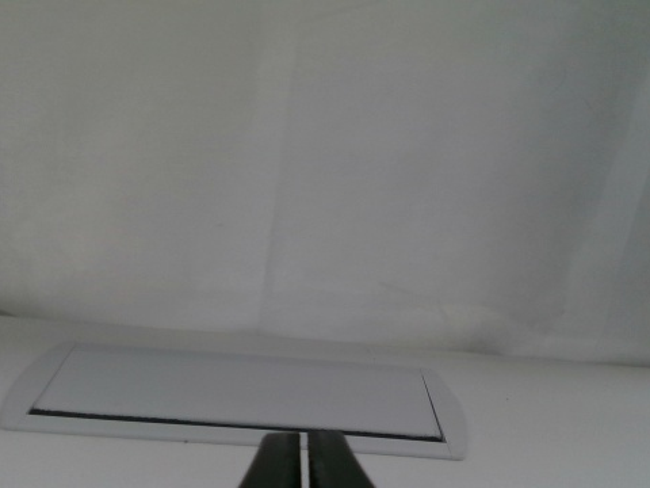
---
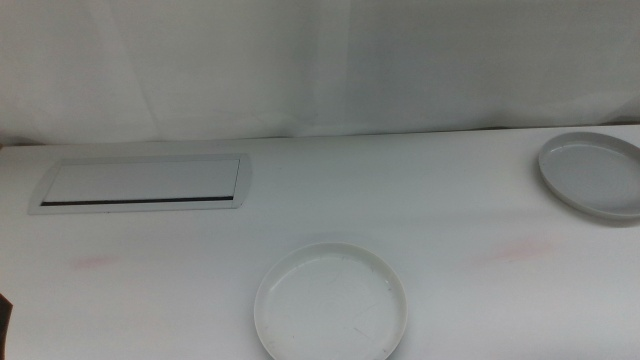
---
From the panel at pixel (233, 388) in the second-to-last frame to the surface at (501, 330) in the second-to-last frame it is 260 mm.
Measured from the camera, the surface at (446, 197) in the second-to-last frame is 524 mm away.
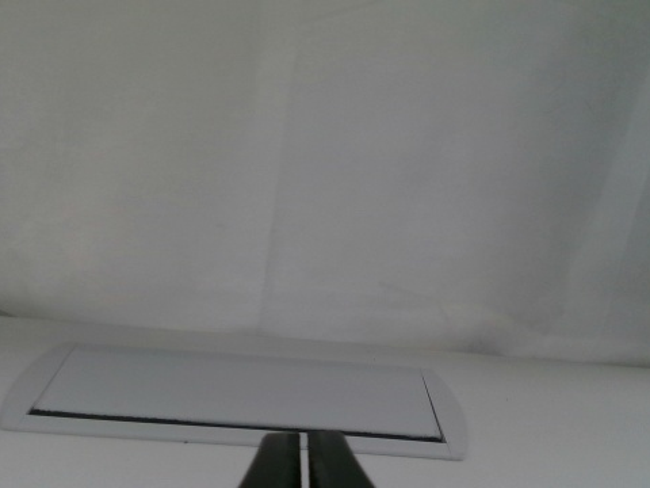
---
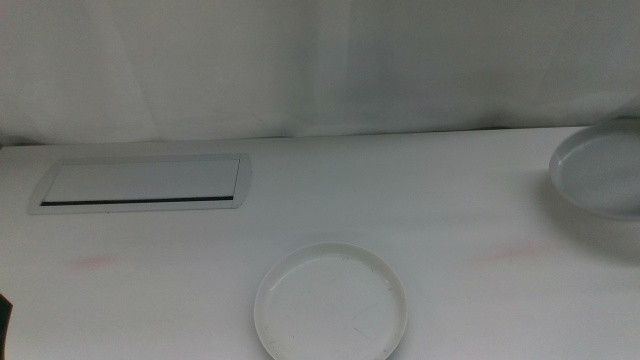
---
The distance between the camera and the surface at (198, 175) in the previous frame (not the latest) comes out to 513 mm.
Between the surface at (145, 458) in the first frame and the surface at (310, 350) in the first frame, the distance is 193 mm.
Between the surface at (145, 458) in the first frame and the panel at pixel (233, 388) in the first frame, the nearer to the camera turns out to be the surface at (145, 458) in the first frame.
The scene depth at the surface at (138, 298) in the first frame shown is 561 mm.
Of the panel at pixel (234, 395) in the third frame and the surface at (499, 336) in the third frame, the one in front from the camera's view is the panel at pixel (234, 395) in the third frame.
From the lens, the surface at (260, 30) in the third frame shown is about 465 mm away.
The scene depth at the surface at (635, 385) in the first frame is 548 mm.
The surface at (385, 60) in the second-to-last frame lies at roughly 475 mm from the camera.
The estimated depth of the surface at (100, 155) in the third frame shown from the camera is 508 mm.
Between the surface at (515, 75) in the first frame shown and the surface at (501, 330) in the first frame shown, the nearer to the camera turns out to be the surface at (515, 75) in the first frame shown.
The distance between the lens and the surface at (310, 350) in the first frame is 553 mm.
